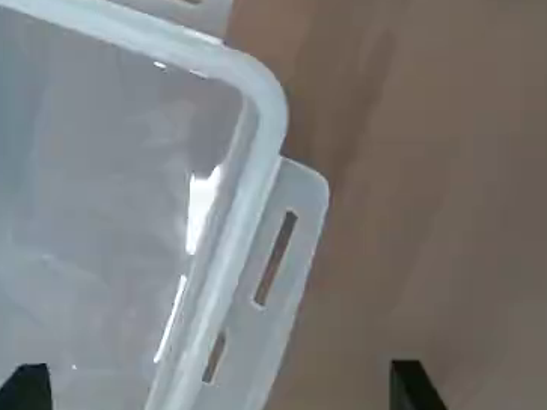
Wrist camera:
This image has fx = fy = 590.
Does the white preservation box near [30, 169] appear on the left or right relative to the tool tip?
Left.
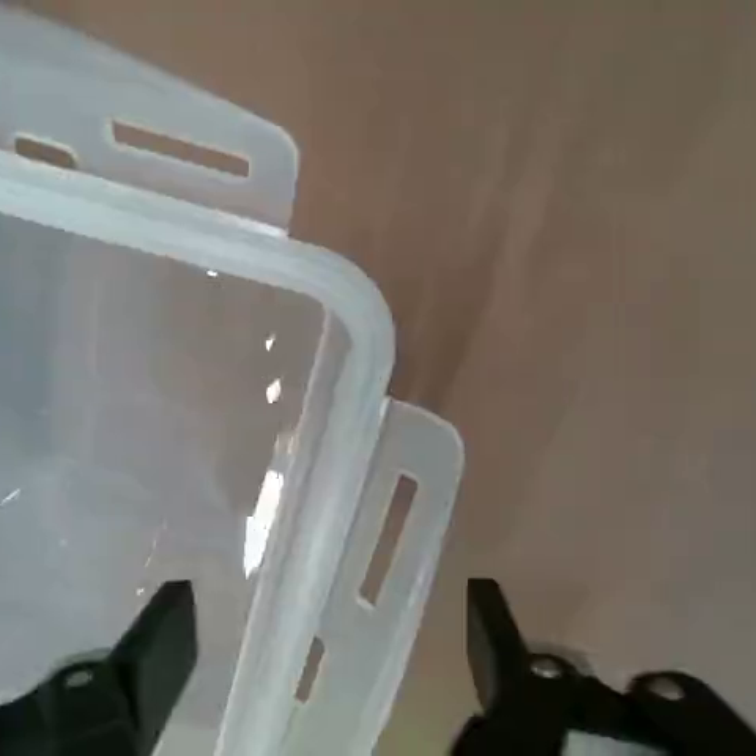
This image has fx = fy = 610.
Does the white preservation box near [123, 385] appear on the left or right relative to the tool tip?
Left.
